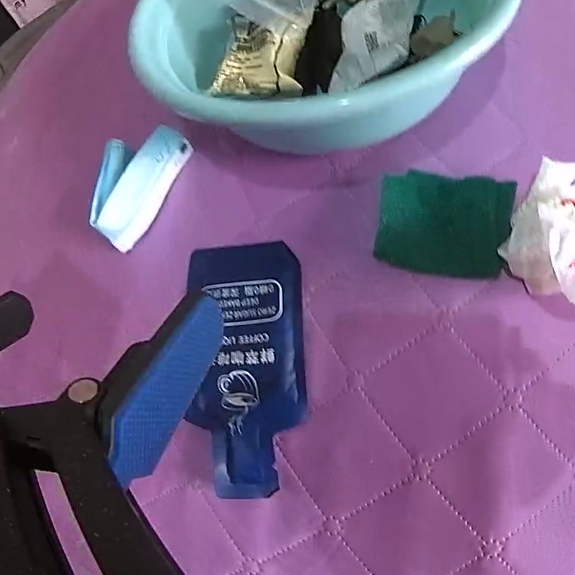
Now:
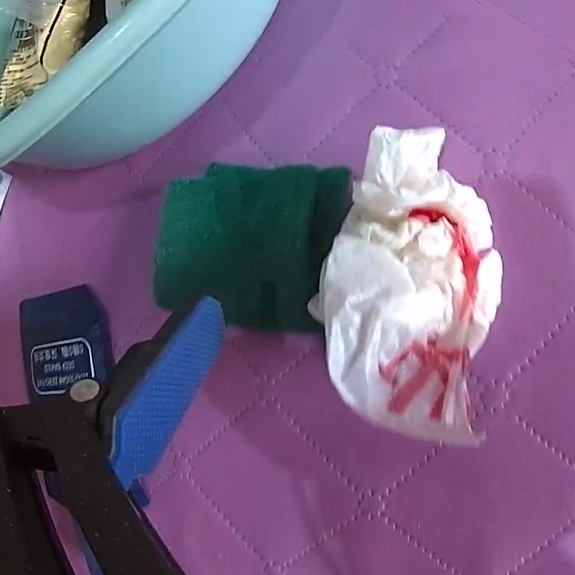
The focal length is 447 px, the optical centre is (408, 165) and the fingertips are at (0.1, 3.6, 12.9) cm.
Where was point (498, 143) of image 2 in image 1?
out of view
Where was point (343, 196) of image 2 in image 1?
[512, 198]
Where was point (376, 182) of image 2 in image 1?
[545, 183]
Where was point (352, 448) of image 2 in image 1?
[503, 357]
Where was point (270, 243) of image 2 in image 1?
[463, 221]
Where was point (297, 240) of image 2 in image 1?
[487, 219]
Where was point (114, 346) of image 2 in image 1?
[304, 289]
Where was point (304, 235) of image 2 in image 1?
[492, 216]
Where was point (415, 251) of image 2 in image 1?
[571, 218]
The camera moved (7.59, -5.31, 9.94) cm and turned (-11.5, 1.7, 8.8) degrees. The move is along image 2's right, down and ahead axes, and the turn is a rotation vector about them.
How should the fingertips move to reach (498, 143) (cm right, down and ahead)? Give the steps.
Match in image 1: out of view, so can't triangulate
Estimated depth ≈ 17.2 cm
Right of the camera = (x - centre x) × depth / focal length = (498 - 408) × 17.2 / 447 = 3.5 cm
Down from the camera = (y - centre y) × depth / focal length = (143 - 165) × 17.2 / 447 = -0.8 cm
Offset = (right, down, depth) - fingertips = (3.5, -0.8, 17.2) - (0.1, 3.6, 12.9) = (3.4, -4.4, 4.3) cm
Would closing now pinch that exact spot? no
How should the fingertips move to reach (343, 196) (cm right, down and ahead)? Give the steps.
Match in image 1: (512, 198)
Lens distortion: small
With the camera's turn undone = (512, 198) rotated by (11.5, -1.7, -8.8) degrees = (496, 93)
Disparity in x = 496 - 343 = 153 px
Pixels from centre = 496 - 408 = 88 px
Depth = (focal length × move right - pixels from centre × move ahead) / disparity = (447 × 7.59 - 88 × 9.94) / 153 = (3392.73 - 874.72) / 153 = 2518.01 / 153 = 16.5 cm
Right of the camera = (x - centre x) × depth / focal length = (343 - 408) × 16.5 / 447 = -2.4 cm
Down from the camera = (y - centre y) × depth / focal length = (196 - 165) × 16.5 / 447 = 1.1 cm
Offset = (right, down, depth) - fingertips = (-2.4, 1.1, 16.5) - (0.1, 3.6, 12.9) = (-2.5, -2.5, 3.6) cm
Would closing now pinch that exact spot? no
